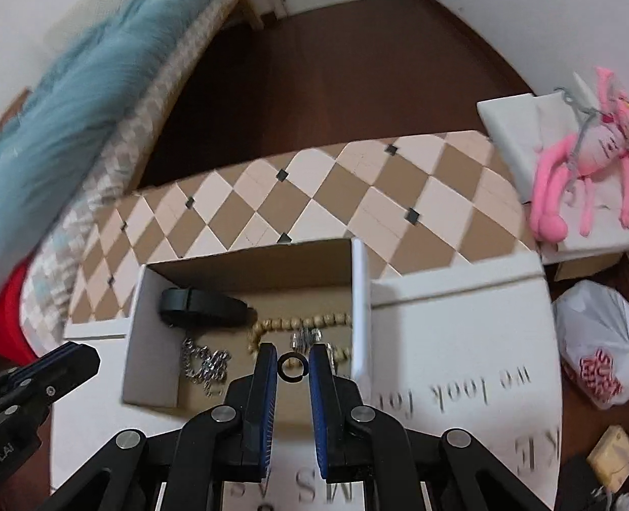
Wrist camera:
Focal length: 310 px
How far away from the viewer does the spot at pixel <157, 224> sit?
about 35.7 centimetres
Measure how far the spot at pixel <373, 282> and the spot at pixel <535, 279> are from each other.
about 14.1 centimetres
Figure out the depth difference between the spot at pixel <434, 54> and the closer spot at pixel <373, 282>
about 82.8 centimetres
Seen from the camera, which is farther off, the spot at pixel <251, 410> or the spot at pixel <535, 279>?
the spot at pixel <535, 279>
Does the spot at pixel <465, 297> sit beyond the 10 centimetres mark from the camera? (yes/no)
yes
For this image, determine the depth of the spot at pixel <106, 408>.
about 26.1 centimetres
